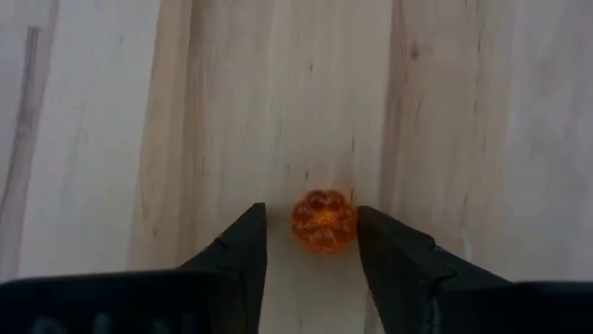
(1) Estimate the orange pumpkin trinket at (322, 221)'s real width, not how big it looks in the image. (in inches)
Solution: 1 in
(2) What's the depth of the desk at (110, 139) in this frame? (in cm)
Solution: 12 cm
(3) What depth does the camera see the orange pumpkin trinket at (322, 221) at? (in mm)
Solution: 103 mm
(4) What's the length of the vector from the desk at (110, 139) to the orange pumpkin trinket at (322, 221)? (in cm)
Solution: 9 cm
